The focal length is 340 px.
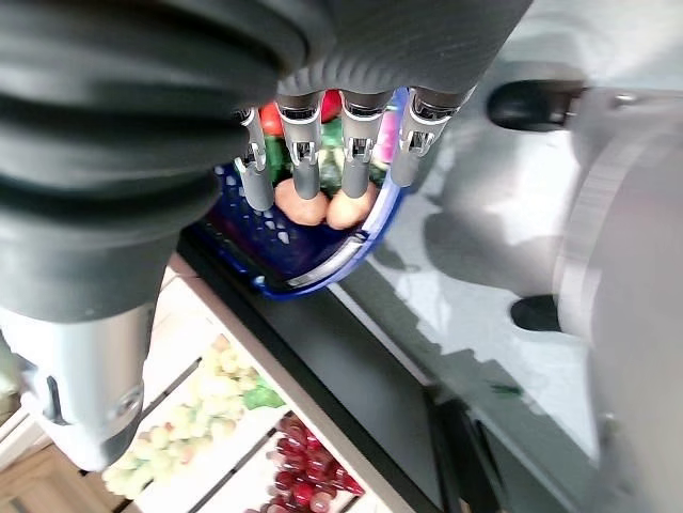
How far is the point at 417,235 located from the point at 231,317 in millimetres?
462

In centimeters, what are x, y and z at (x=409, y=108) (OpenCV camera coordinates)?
(3.6, -6.8, 14.3)

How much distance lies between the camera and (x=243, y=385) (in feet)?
1.555

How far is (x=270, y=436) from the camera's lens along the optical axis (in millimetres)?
532

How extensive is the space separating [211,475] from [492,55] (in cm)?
61.0

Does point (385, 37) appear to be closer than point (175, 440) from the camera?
Yes

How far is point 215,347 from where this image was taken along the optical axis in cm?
52.9

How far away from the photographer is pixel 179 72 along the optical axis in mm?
46

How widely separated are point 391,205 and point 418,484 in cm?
37.3

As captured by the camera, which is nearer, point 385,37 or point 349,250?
point 385,37

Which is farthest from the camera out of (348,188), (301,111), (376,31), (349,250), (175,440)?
(175,440)

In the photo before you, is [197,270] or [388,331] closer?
[197,270]

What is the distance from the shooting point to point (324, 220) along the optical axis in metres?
0.558

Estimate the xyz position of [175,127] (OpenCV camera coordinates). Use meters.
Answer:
(-0.022, -0.021, 0.051)

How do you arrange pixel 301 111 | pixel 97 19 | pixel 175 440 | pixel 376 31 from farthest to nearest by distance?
pixel 175 440
pixel 301 111
pixel 376 31
pixel 97 19

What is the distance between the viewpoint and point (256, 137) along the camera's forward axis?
5.46 inches

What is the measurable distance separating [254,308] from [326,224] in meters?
0.189

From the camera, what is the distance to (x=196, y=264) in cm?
44.5

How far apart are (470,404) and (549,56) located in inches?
28.42

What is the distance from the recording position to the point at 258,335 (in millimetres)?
434

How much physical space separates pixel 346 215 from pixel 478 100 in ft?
1.060

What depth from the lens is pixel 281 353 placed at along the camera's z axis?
1.450 feet

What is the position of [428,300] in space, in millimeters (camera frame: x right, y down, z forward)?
(239, 66, 776)
